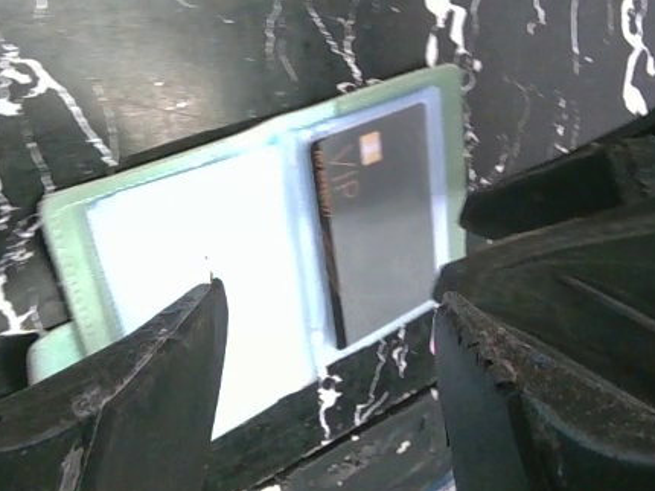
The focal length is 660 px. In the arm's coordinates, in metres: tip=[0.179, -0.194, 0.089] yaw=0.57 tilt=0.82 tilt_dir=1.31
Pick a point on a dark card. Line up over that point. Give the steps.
Dark card: pixel (367, 160)
Where the gripper would land: (190, 210)
Error right in the picture ≈ 0.068 m
Error up in the picture ≈ 0.004 m
Picture right, in the arm's axes = (cos(yaw), sin(yaw)) = (cos(0.57), sin(0.57)) = (0.842, 0.540)
Picture up, in the arm's axes = (-sin(yaw), cos(yaw)) = (-0.540, 0.842)
Move = error right × picture right + error up × picture up = 0.068 × (0.842, 0.540) + 0.004 × (-0.540, 0.842) = (0.055, 0.040) m
Goal = tip + move = (0.179, -0.194) + (0.055, 0.040) = (0.234, -0.154) m
Length of the move = √(0.055² + 0.040²) = 0.068 m
Lined up already (within 0.02 m)? 0.068 ≥ 0.02, so no
